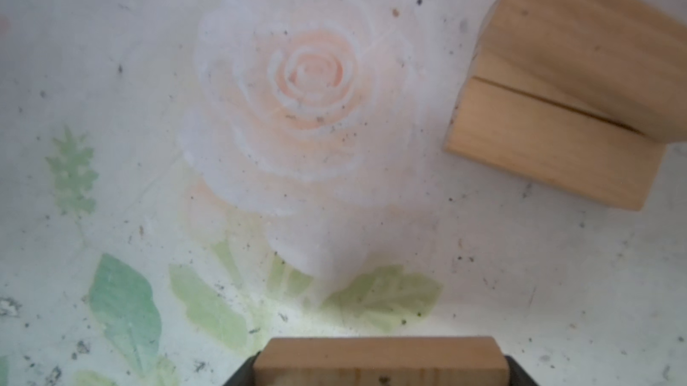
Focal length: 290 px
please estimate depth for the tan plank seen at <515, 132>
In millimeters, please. 103
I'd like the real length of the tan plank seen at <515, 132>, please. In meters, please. 0.075
